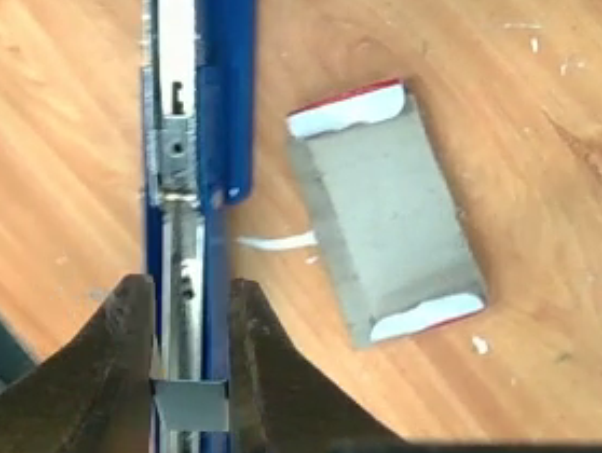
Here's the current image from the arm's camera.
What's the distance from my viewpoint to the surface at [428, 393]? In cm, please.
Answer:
Approximately 28.9 centimetres.
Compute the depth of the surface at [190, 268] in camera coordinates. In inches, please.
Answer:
That's 10.7 inches.
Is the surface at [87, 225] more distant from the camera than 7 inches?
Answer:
yes
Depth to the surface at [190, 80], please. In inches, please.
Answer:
Depth: 9.8 inches.
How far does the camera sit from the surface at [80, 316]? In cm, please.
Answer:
31.1 centimetres from the camera.
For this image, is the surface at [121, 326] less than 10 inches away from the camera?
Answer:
yes
